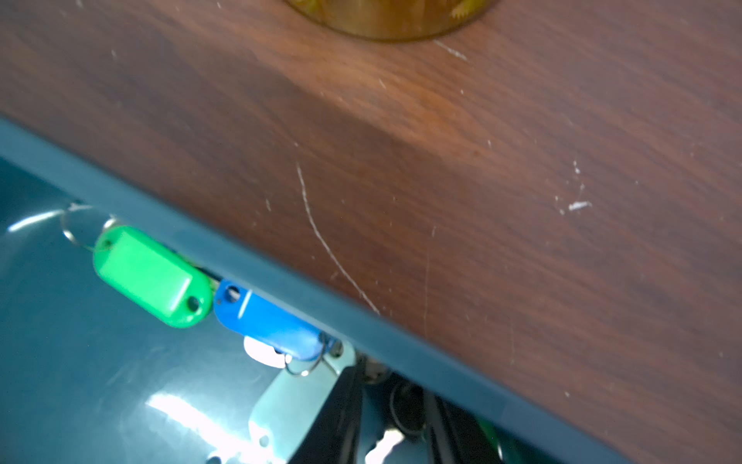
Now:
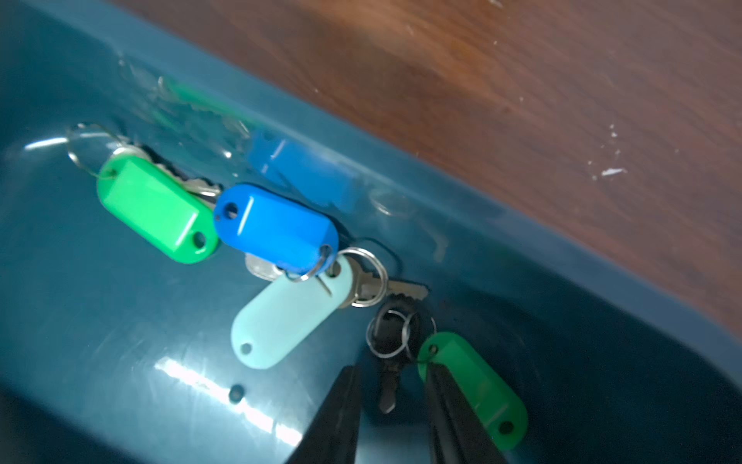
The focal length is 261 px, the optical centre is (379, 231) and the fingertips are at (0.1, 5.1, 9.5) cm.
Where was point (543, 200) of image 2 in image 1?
[515, 236]
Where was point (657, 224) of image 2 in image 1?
[624, 253]
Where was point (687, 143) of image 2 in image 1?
[645, 175]
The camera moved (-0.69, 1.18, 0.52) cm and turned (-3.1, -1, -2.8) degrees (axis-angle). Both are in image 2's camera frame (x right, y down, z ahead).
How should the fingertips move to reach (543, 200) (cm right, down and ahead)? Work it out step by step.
Match in image 1: (515, 236)
Lens distortion: small
With the camera's turn undone = (515, 236) rotated by (3.1, 1, 2.8) degrees = (521, 229)
Disparity in y = 229 - 200 = 29 px
Pixels from centre = 229 - 231 = -2 px
Depth = (focal length · move down - pixels from centre · move ahead) / disparity = (261 · 1.18 - (-2) · 0.52) / 29 = (307.98 - (-1.04)) / 29 = 309.02 / 29 = 10.7 cm
Right of the camera = (x - centre x) · depth / focal length = (543 - 379) · 10.7 / 261 = 6.7 cm
Down from the camera = (y - centre y) · depth / focal length = (200 - 231) · 10.7 / 261 = -1.3 cm
Offset = (right, down, depth) - fingertips = (6.7, -1.3, 10.7) - (0.1, 5.1, 9.5) = (6.6, -6.4, 1.2) cm
Between the fingers? no
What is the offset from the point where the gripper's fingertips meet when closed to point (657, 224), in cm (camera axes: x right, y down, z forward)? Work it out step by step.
Match in image 1: (624, 253)
Lens distortion: small
With the camera's turn undone = (624, 253) rotated by (3.1, 1, 2.8) degrees = (631, 251)
Disparity in y = 251 - 224 = 27 px
Pixels from centre = 251 - 231 = 20 px
Depth = (focal length · move down - pixels from centre · move ahead) / disparity = (261 · 1.18 - 20 · 0.52) / 27 = (307.98 - 10.4) / 27 = 297.58 / 27 = 11.0 cm
Right of the camera = (x - centre x) · depth / focal length = (657 - 379) · 11.0 / 261 = 11.7 cm
Down from the camera = (y - centre y) · depth / focal length = (224 - 231) · 11.0 / 261 = -0.3 cm
Offset = (right, down, depth) - fingertips = (11.7, -0.3, 11.0) - (0.1, 5.1, 9.5) = (11.6, -5.4, 1.5) cm
Between the fingers? no
